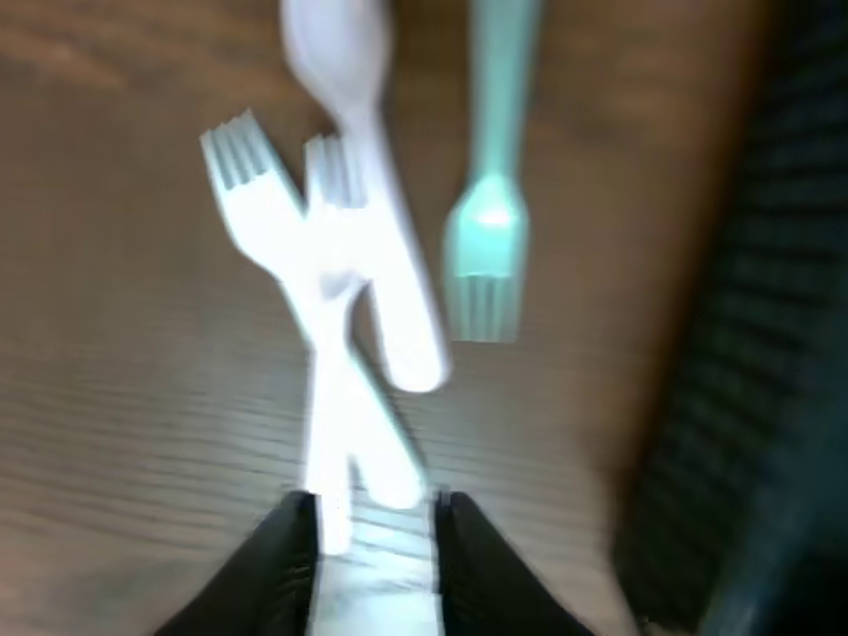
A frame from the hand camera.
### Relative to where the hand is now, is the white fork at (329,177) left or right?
Left

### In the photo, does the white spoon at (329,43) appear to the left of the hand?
Yes

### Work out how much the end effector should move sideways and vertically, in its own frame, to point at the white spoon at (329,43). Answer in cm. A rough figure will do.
Left by 1 centimeter; up by 7 centimeters

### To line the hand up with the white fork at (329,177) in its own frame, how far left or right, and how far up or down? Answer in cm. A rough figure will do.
Left by 1 centimeter; up by 3 centimeters

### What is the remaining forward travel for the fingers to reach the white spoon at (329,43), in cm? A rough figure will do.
Approximately 15 centimeters

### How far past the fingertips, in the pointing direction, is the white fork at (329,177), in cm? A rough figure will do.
Approximately 14 centimeters

